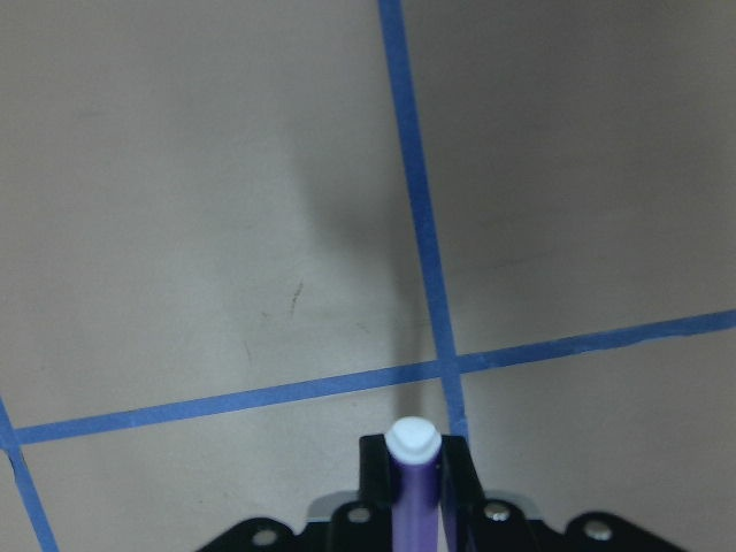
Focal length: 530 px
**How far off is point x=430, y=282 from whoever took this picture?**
approximately 0.266 meters

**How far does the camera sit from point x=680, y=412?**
approximately 0.282 meters

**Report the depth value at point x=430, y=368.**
approximately 0.277 meters

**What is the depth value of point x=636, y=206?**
approximately 0.256 meters

